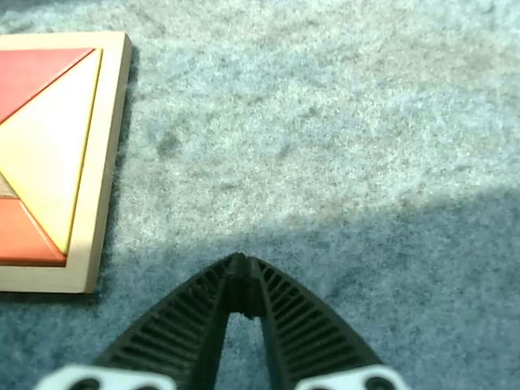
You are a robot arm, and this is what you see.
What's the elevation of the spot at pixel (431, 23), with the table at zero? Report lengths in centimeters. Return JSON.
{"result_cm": 0.0}
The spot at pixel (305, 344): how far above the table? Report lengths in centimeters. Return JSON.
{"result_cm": 5.8}
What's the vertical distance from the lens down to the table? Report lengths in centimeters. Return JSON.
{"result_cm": 15.0}
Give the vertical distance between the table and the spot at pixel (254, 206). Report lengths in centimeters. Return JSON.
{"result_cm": 0.0}
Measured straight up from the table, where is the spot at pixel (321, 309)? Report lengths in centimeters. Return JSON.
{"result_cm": 4.8}
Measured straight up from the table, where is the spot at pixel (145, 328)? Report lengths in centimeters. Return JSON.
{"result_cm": 5.8}
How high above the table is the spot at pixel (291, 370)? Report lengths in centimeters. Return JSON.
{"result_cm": 6.4}
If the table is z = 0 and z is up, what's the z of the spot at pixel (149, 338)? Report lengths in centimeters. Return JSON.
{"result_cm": 6.1}
